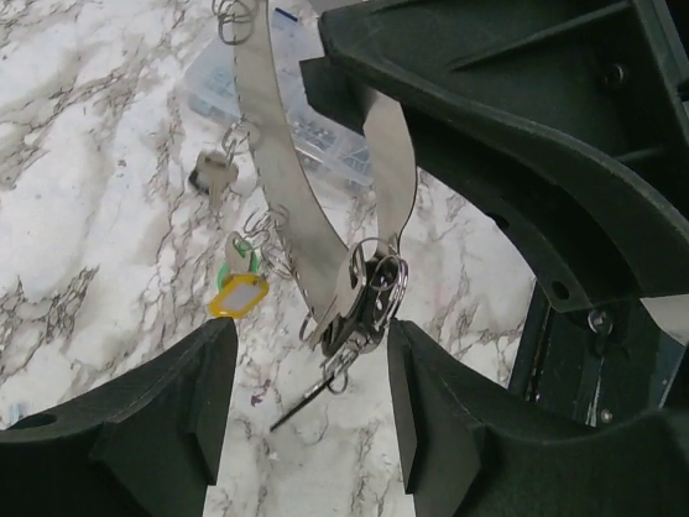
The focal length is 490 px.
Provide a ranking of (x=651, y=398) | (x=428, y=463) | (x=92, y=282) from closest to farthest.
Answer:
(x=428, y=463), (x=92, y=282), (x=651, y=398)

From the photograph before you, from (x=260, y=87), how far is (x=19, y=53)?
0.38m

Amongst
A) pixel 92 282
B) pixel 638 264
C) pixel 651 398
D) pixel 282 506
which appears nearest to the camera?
pixel 638 264

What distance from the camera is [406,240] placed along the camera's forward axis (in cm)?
49.5

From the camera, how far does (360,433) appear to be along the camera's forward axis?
40.5cm

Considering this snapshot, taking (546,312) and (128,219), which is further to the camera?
(546,312)

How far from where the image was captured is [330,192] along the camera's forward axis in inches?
19.34

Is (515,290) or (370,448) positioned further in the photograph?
(515,290)

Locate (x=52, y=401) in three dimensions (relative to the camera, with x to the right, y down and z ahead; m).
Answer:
(-0.216, 0.106, 0.348)

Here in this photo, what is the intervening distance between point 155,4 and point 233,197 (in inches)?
9.74

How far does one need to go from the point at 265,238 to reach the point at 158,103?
17.4cm

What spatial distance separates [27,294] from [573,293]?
387mm

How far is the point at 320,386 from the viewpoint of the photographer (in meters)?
0.38

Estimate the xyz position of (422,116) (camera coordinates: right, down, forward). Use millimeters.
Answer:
(24, -43, 149)

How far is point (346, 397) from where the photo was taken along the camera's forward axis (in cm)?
41.4

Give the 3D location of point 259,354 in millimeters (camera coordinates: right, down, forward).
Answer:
(-72, 81, 406)

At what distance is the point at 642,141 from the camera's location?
0.13 metres

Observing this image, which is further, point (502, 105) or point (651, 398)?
point (651, 398)

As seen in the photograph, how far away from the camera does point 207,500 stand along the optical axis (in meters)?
0.35

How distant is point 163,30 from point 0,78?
0.16 meters

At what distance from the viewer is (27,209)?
39.7 cm

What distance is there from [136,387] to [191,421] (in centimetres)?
2.1

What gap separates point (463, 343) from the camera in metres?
0.47
